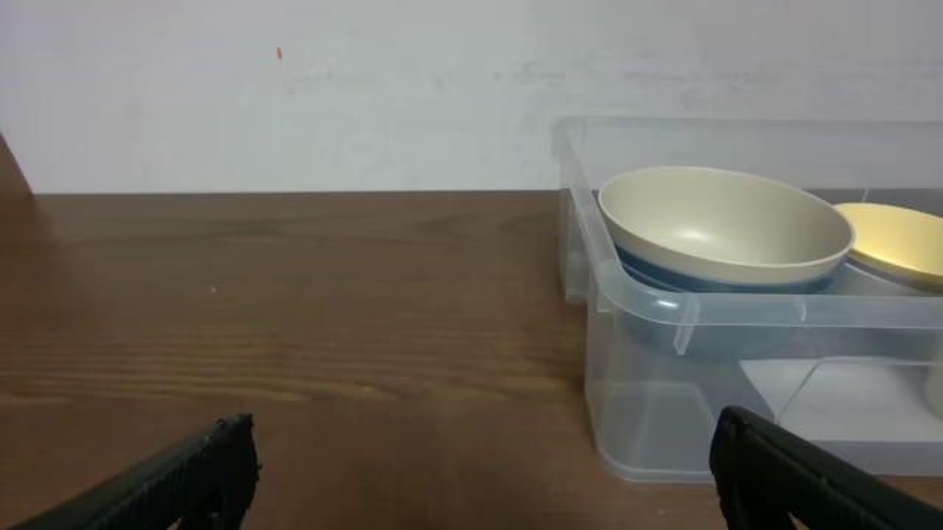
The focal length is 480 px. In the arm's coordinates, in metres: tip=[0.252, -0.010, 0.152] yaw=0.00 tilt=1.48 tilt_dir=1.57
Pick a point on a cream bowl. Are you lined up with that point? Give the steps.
Cream bowl: pixel (722, 225)
Where the gripper would land, going straight down: below the image
Offset right in the image ≈ 0.208 m
Offset up in the image ≈ 0.294 m
Image right, in the arm's axes = (cos(yaw), sin(yaw)) = (cos(0.00), sin(0.00)) = (1.000, 0.000)
Image up, in the arm's axes = (-sin(yaw), cos(yaw)) = (0.000, 1.000)
Move = offset right × image right + offset up × image up = 0.208 × (1.000, 0.000) + 0.294 × (0.000, 1.000) = (0.208, 0.294) m
New position = tip + move = (0.252, -0.010) + (0.208, 0.294) = (0.460, 0.284) m
Distance to move = √(0.208² + 0.294²) = 0.360 m
Lined up (within 0.02 m)? 0.360 ≥ 0.02, so no
